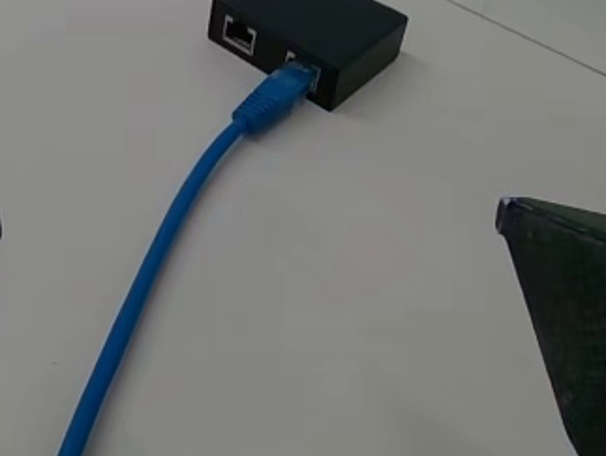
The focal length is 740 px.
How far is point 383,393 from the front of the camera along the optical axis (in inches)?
6.89

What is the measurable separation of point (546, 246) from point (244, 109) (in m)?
0.141

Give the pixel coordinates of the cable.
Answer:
(128,327)

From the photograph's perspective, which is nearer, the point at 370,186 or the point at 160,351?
the point at 160,351

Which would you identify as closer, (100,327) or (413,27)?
(100,327)

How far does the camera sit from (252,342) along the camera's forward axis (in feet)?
0.587

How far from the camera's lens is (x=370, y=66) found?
0.257m

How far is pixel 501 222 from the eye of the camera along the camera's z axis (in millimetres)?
111

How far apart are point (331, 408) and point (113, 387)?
0.158ft

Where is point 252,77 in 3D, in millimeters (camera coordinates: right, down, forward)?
(-17, -52, 253)

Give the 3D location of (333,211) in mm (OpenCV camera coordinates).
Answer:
(8, -5, 219)

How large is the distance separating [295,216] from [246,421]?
2.62 inches

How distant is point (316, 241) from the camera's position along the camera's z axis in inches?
8.18

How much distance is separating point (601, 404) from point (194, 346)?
0.105m

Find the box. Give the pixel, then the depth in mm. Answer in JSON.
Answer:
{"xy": [310, 32], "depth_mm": 246}

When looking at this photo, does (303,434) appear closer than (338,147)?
Yes

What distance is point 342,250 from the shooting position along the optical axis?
0.207 metres

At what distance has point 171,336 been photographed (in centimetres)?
17.5

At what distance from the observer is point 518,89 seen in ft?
0.927
